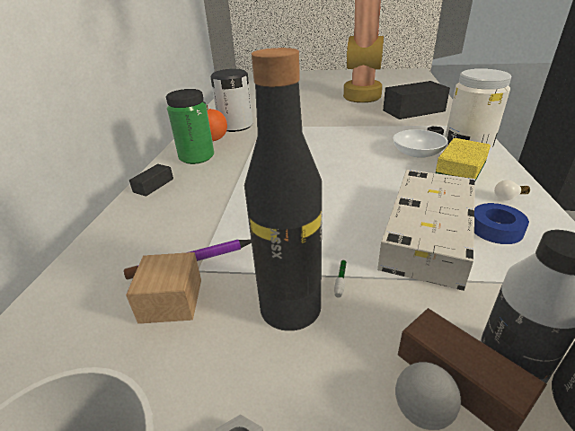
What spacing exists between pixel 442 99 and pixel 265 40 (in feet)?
2.04

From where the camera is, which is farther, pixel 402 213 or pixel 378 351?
pixel 402 213

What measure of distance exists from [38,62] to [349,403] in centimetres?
59.0

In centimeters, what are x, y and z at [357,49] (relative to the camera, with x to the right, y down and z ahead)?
(15.7, -37.4, 82.1)

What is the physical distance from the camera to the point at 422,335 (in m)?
0.28

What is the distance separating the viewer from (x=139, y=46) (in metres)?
0.77

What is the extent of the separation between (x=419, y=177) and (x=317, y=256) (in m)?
0.24

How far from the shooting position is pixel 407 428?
0.26 metres

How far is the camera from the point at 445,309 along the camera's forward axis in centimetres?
34.5

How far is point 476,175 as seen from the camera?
20.53 inches

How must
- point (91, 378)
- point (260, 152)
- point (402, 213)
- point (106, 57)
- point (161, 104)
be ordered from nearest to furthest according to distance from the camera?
point (91, 378) < point (260, 152) < point (402, 213) < point (106, 57) < point (161, 104)

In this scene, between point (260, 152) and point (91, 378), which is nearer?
point (91, 378)

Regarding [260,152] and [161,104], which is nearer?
[260,152]

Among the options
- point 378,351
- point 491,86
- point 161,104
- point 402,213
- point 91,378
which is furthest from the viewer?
point 161,104

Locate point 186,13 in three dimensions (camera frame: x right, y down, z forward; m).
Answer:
(-0.278, -0.555, 1.000)

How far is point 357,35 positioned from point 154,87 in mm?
475

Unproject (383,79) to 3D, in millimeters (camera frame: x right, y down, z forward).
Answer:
(274, -390, 1043)

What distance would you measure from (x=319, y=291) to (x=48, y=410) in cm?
21.0

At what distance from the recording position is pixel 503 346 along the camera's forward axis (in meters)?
0.27

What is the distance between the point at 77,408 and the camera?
0.19 m

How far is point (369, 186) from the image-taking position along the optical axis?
538mm

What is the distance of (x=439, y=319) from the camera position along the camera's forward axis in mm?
294

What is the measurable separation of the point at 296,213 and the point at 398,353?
0.15m
